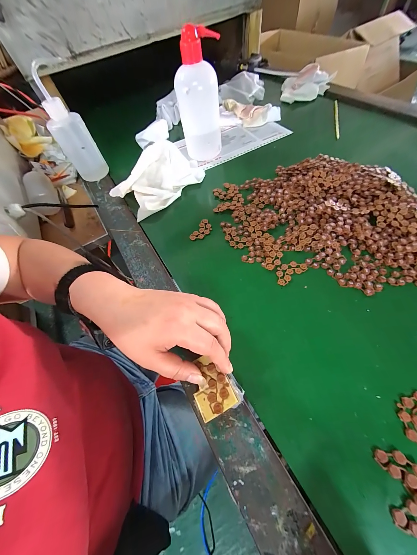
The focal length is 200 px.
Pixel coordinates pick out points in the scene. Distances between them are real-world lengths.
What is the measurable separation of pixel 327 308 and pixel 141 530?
0.431 meters

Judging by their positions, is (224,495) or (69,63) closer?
(69,63)

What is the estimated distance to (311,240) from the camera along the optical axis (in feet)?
0.944

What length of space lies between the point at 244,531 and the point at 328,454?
81.3cm

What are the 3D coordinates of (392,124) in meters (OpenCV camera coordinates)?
(0.416, -0.346, 0.447)

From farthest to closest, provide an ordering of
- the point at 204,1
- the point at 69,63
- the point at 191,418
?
the point at 204,1 → the point at 69,63 → the point at 191,418

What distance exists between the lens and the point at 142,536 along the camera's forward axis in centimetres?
29.7

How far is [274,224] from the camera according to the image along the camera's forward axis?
315mm

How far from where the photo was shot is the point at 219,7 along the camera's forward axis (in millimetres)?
601

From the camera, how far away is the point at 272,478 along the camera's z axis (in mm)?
168

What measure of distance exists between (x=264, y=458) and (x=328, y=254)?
0.247m

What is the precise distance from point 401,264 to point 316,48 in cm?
151.6

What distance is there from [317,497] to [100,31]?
3.066ft

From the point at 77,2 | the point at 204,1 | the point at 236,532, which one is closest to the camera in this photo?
the point at 77,2

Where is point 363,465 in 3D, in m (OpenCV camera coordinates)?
(0.135, 0.164, 0.172)

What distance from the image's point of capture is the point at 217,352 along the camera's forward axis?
0.186 meters

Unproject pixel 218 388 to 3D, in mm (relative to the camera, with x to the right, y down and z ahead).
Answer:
(10, 110, 195)

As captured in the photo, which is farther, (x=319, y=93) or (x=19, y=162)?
(x=19, y=162)

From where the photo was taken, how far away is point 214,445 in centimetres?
18.5

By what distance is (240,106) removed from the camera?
1.695 feet

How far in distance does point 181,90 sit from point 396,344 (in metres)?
0.491

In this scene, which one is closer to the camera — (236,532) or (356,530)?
(356,530)

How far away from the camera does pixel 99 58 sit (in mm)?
529
